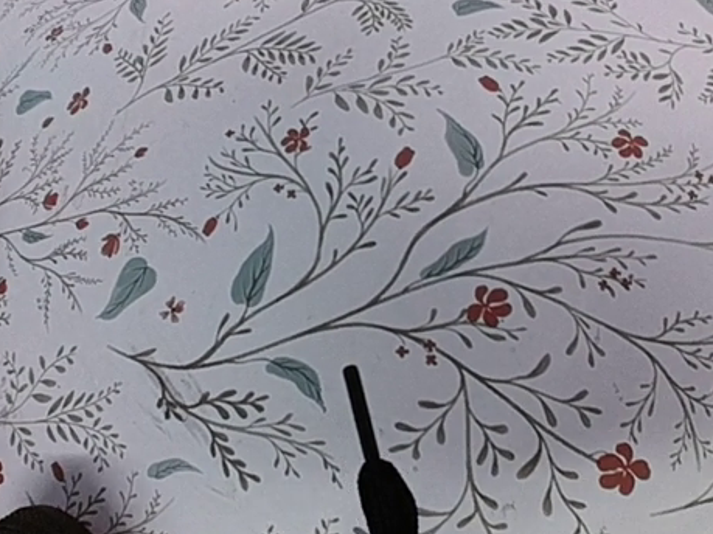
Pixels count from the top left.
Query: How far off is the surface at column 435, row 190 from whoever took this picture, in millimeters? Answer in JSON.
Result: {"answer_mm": 201}
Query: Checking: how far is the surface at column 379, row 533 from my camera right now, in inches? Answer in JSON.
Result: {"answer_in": 3.5}
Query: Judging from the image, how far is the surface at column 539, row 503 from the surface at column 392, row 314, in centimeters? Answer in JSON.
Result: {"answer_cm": 8.5}
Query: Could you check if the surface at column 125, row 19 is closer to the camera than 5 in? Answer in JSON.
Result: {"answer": false}
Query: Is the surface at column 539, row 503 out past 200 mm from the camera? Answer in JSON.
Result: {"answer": false}
